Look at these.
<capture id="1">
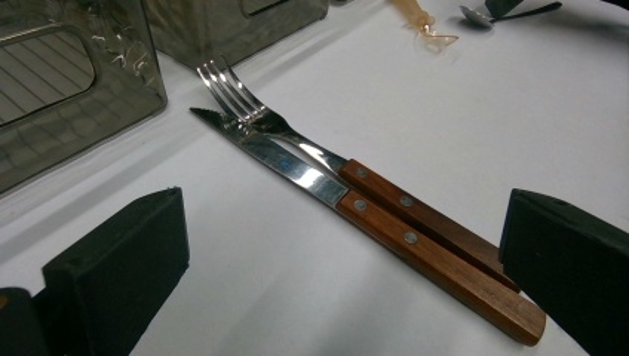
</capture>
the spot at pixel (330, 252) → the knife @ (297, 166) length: 0.050 m
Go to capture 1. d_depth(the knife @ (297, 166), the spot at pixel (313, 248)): 0.024 m
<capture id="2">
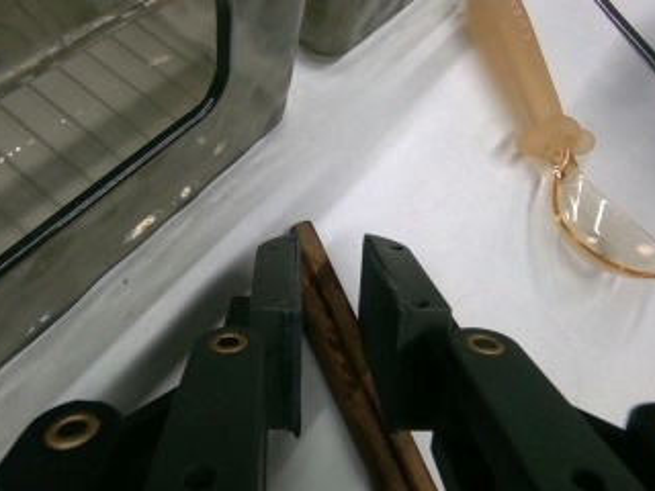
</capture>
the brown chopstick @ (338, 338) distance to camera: 0.094 m
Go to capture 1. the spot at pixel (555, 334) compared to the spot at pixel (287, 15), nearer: the spot at pixel (555, 334)
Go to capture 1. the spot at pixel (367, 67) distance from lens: 0.252 m
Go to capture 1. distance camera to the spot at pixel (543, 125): 0.237 m
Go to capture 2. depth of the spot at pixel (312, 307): 0.096 m
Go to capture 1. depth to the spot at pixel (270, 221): 0.155 m
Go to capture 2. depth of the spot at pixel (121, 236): 0.098 m
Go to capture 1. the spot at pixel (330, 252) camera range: 0.149 m
